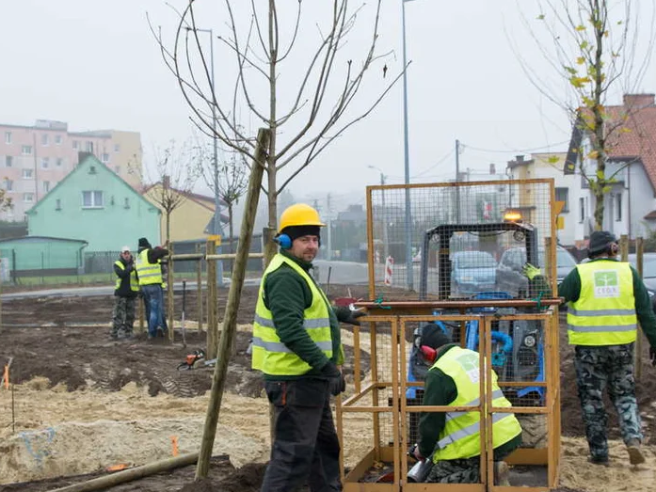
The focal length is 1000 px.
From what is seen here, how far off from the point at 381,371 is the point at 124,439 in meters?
4.84

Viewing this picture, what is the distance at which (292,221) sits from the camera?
5.99 metres

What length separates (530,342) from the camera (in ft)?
27.5

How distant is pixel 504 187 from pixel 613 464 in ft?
8.88

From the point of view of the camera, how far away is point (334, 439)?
20.9ft

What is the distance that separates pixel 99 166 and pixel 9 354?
4876 cm

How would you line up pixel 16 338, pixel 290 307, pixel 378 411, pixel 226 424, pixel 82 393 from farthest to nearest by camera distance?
pixel 16 338 > pixel 82 393 > pixel 226 424 > pixel 378 411 > pixel 290 307

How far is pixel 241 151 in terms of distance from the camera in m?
6.85

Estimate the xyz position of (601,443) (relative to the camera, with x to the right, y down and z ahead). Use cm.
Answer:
(237, 171, 863)

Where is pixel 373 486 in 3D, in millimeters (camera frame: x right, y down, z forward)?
(303, 1616, 6672)

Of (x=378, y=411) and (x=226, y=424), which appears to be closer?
(x=378, y=411)

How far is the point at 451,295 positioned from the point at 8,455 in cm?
396

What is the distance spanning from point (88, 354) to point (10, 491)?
919 cm

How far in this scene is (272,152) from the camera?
701 cm

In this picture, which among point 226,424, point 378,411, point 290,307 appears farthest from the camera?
point 226,424

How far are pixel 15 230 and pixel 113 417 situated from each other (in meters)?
66.1

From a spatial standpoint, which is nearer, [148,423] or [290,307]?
[290,307]

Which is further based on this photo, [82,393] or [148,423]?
[82,393]

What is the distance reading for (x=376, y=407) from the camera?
684 centimetres

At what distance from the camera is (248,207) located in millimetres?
6563

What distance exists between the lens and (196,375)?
1427 cm

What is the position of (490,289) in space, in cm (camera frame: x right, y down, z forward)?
(135, 36, 831)

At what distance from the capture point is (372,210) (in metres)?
7.55
